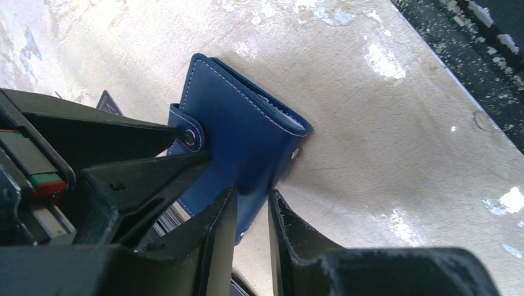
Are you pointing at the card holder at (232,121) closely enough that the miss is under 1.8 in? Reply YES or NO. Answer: YES
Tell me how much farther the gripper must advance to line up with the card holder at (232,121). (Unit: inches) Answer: 1.0 in
